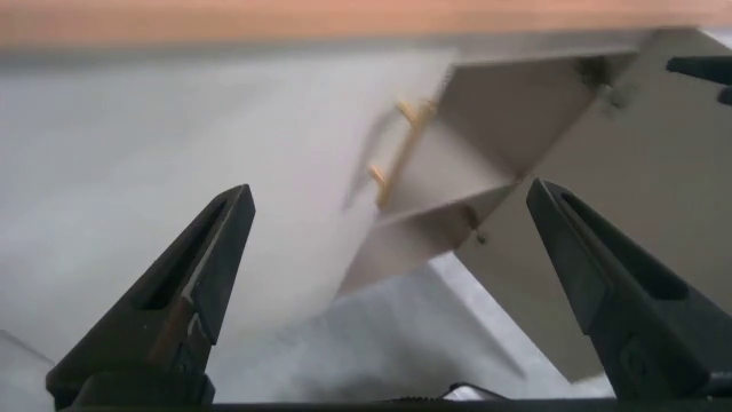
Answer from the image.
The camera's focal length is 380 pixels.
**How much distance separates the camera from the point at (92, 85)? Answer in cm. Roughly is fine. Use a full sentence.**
The point at (92, 85) sits 17 cm from the camera.

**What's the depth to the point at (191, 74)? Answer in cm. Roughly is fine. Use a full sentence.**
Relative to the camera, the point at (191, 74) sits at a depth of 19 cm.

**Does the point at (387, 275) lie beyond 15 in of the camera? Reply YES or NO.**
YES.

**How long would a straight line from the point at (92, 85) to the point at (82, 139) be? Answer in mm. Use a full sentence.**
The distance separating the point at (92, 85) and the point at (82, 139) is roughly 34 mm.

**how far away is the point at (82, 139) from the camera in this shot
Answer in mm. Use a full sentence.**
Seen from the camera, the point at (82, 139) lies at a depth of 189 mm.

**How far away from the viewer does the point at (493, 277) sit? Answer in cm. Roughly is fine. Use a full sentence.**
The point at (493, 277) appears at a camera distance of 89 cm.

